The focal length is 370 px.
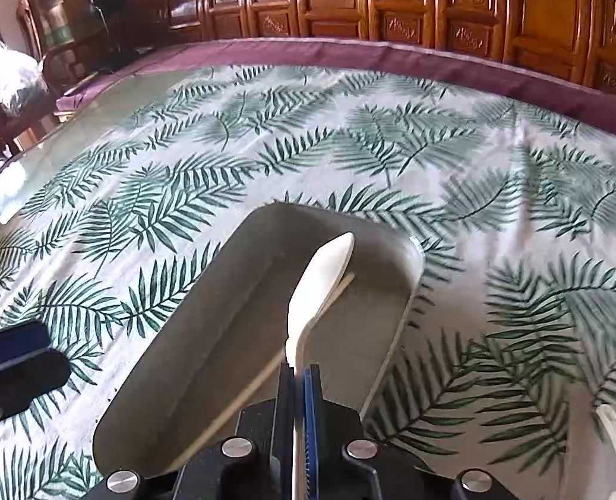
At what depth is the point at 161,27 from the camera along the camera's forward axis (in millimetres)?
1406

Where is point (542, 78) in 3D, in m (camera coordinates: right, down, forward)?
(0.659, -0.503, 0.800)

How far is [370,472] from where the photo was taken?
68 mm

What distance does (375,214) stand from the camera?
12.39 inches

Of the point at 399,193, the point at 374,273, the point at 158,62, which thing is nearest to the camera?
the point at 374,273

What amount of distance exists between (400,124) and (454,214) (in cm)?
16.7

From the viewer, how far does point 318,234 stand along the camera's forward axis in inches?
10.12

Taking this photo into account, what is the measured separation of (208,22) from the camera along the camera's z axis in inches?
50.95

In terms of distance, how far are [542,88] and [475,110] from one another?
55.5 cm

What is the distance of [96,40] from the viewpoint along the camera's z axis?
1.260 m

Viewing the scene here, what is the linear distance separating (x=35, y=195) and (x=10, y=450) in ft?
1.306

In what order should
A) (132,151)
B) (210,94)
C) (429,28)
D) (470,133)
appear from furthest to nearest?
(429,28), (210,94), (132,151), (470,133)

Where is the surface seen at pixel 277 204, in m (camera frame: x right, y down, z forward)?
(-0.021, -0.031, 0.251)

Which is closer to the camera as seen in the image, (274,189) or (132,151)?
(274,189)

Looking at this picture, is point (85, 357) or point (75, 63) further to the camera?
point (75, 63)

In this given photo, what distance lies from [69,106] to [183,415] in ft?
4.871

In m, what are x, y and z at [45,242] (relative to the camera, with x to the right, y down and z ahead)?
(-0.311, -0.017, 0.355)

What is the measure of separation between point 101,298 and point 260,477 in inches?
10.86

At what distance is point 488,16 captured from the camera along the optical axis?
83.9 centimetres

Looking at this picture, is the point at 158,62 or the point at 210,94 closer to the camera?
the point at 210,94

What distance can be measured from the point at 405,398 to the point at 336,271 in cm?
11.2

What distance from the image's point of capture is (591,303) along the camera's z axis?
8.92 inches

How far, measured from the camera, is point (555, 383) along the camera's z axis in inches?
7.54
